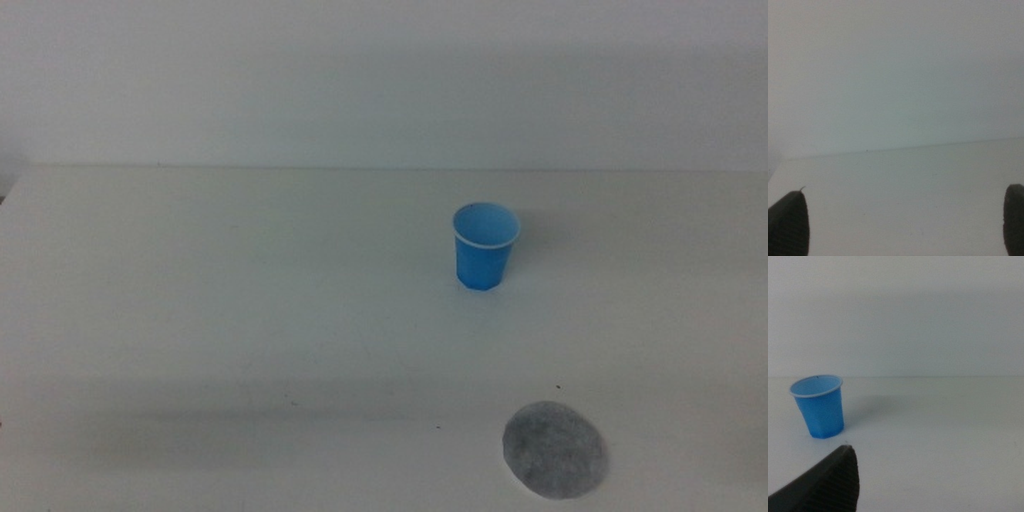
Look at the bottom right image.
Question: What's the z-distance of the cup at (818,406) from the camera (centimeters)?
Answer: 44.3 centimeters.

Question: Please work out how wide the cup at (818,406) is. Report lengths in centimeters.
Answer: 5.8 centimeters.

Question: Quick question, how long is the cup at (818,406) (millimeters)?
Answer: 95 millimeters.

